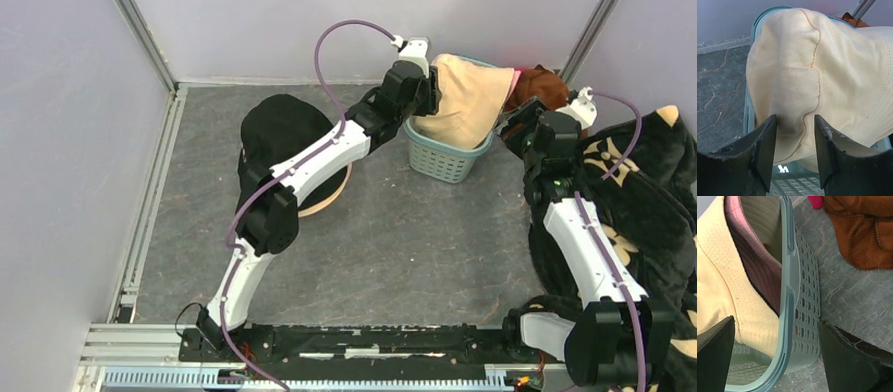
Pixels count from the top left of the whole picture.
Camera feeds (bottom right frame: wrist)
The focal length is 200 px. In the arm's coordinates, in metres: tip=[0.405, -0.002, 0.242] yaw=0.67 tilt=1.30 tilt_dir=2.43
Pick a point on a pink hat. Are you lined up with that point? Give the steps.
Pink hat: at (755, 260)
Going straight down, the gripper lands at: (850, 350)
Error right in the image ≈ -0.036 m
Error up in the image ≈ 0.075 m
Image right, in the arm's axes = (cos(yaw), sin(yaw)) = (cos(0.67), sin(0.67)) = (0.784, 0.621)
Image up, in the arm's axes = (-sin(yaw), cos(yaw)) = (-0.621, 0.784)
Move = error right × image right + error up × image up = -0.036 × (0.784, 0.621) + 0.075 × (-0.621, 0.784) = (-0.075, 0.036) m
New position = tip + move = (0.405, -0.002) + (-0.075, 0.036) = (0.330, 0.034) m
Length of the move = √((-0.075)² + 0.036²) = 0.083 m
Lined up (within 0.02 m)? 0.083 ≥ 0.02, so no
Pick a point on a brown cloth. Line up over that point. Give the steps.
Brown cloth: at (869, 219)
Going straight down, the gripper lands at: (850, 350)
Error right in the image ≈ 0.068 m
Error up in the image ≈ 0.213 m
Image right, in the arm's axes = (cos(yaw), sin(yaw)) = (cos(0.67), sin(0.67)) = (0.784, 0.621)
Image up, in the arm's axes = (-sin(yaw), cos(yaw)) = (-0.621, 0.784)
Move = error right × image right + error up × image up = 0.068 × (0.784, 0.621) + 0.213 × (-0.621, 0.784) = (-0.079, 0.209) m
New position = tip + move = (0.405, -0.002) + (-0.079, 0.209) = (0.326, 0.207) m
Length of the move = √((-0.079)² + 0.209²) = 0.223 m
Lined up already (within 0.02 m)? 0.223 ≥ 0.02, so no
